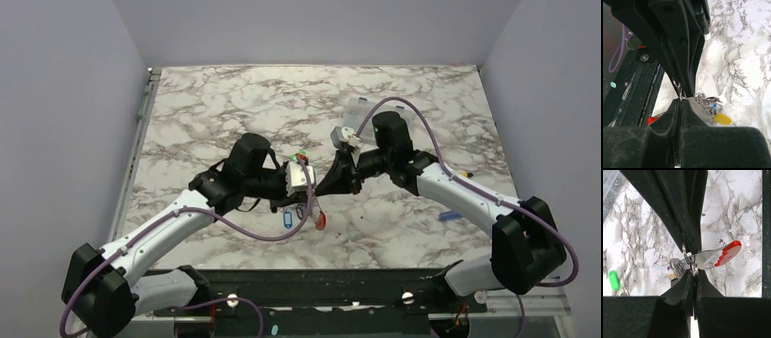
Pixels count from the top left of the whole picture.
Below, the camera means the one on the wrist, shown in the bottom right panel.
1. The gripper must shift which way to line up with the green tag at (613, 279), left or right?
left
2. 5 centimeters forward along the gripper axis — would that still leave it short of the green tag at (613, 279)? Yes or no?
yes
